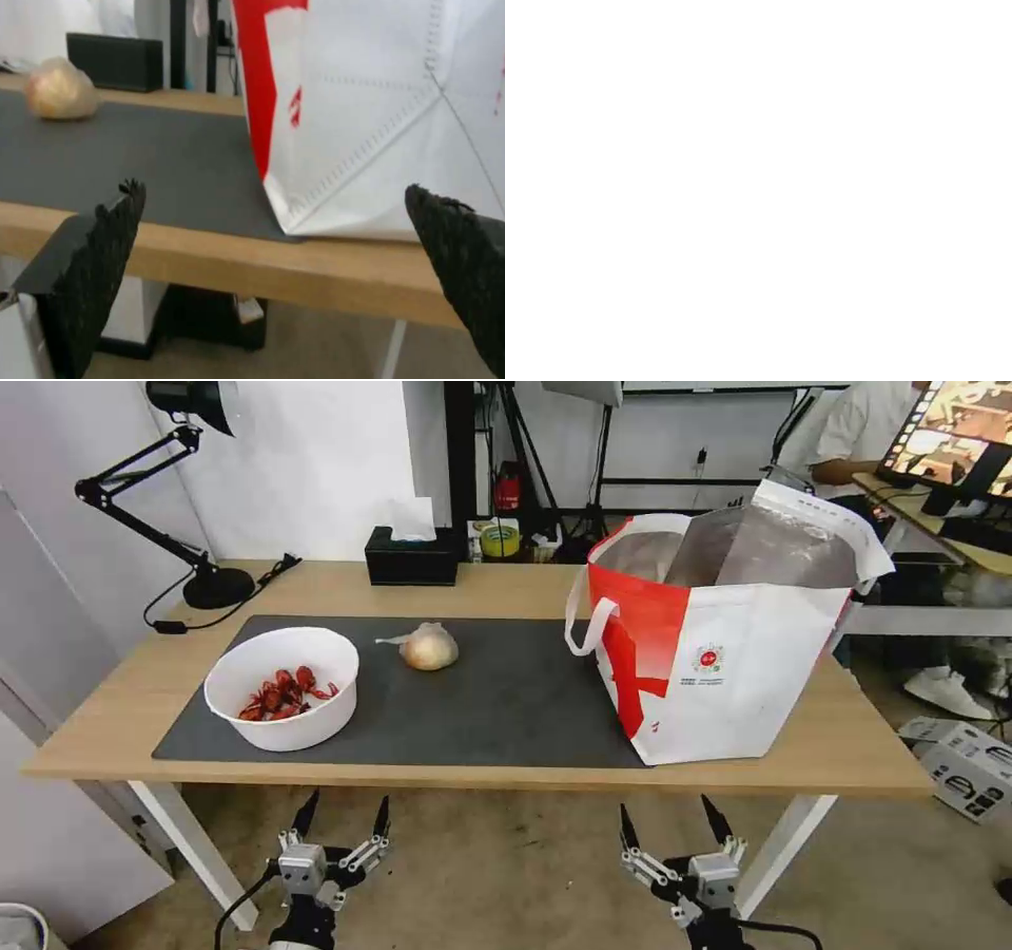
the knotted bag near (59, 88) depth: 46.5 centimetres.
distance from the knotted bag near (59, 88) to the takeout bag near (400, 91): 47.2 centimetres.
the surface at (135, 81)-the takeout bag near (400, 91) closer to camera: The takeout bag near (400, 91).
direct distance the surface at (124, 41)–the surface at (3, 126): 35.0 centimetres.
distance from the surface at (115, 50) to the surface at (215, 324): 82.9 centimetres.
distance camera to the surface at (124, 41): 73.6 centimetres.
